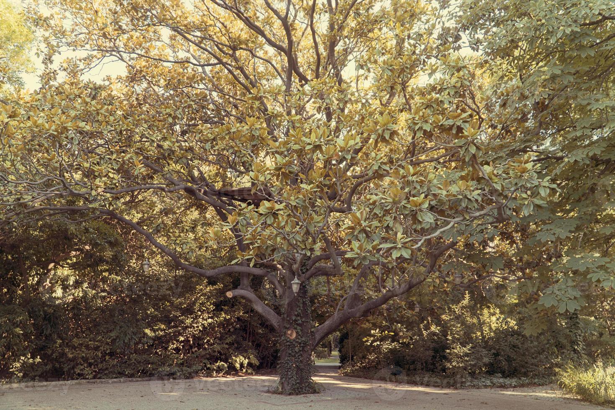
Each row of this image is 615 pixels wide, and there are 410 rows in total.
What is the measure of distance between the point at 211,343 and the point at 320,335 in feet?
15.5

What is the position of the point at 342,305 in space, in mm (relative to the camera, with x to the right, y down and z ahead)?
(1053, 3057, 13609)

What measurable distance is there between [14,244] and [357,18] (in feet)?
31.6

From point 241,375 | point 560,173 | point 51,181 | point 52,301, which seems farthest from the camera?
point 241,375

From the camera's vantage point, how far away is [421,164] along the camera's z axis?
9461 mm

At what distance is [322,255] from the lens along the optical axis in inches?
348

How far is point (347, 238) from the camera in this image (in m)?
5.61

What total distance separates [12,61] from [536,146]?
18601 millimetres

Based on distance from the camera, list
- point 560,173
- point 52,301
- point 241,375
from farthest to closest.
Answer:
1. point 241,375
2. point 52,301
3. point 560,173

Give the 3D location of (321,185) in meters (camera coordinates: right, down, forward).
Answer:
(0.20, -0.29, 6.70)

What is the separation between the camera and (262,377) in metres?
13.2

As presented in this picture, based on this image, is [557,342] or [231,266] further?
[557,342]

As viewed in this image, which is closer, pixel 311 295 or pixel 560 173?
pixel 560 173

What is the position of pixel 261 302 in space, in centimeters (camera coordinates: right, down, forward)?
(-108, 229, 1045)

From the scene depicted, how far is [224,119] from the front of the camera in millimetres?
10711

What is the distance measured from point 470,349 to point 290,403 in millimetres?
5723

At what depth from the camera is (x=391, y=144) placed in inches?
296

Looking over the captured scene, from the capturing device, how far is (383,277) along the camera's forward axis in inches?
443

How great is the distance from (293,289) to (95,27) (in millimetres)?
7658

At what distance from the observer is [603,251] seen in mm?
7113

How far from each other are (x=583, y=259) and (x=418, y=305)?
285 inches

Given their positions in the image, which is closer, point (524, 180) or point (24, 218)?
point (524, 180)

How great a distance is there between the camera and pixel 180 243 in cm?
883
